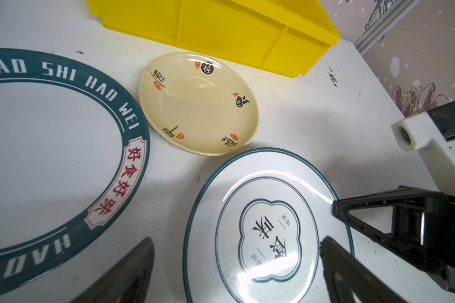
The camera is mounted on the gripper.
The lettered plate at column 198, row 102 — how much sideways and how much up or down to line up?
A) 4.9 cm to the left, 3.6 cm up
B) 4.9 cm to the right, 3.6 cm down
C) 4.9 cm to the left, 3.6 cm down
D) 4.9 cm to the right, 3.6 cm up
A) 4.9 cm to the left, 3.6 cm up

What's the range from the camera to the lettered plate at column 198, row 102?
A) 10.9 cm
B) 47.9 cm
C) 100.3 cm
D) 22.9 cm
D) 22.9 cm

